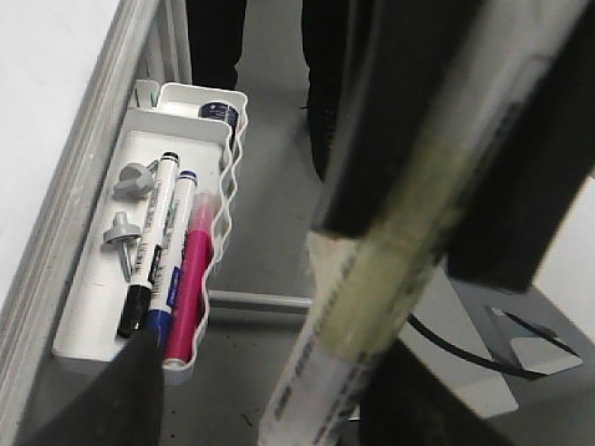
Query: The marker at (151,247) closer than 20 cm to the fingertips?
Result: no
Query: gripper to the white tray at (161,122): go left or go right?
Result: left
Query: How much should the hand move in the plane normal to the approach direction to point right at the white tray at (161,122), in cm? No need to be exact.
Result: left: 7 cm; down: 4 cm
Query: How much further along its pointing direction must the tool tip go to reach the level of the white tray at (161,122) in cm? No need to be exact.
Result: 36 cm
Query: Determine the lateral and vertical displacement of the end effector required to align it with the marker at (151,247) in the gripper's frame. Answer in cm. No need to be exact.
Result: left: 7 cm; down: 10 cm
